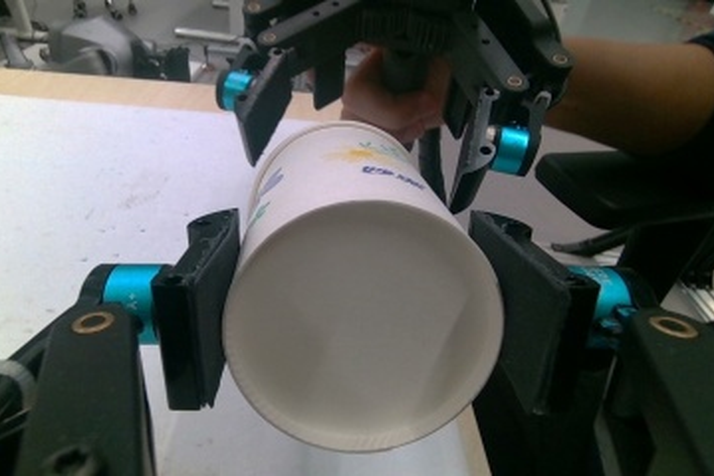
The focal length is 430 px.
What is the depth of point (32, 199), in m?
0.32
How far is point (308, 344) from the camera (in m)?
0.08
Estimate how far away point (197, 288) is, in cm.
7.5
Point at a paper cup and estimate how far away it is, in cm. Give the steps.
Location: (363, 332)
Edges: (235, 380), (451, 218)
Apparent size = √((451 − 235)² + (380 − 218)²) = 270 px
Physical size ≈ 5.1 cm
Distance from the camera = focal length × physical size ÷ apparent size = 430 × 5.1 ÷ 270 = 8.1 cm
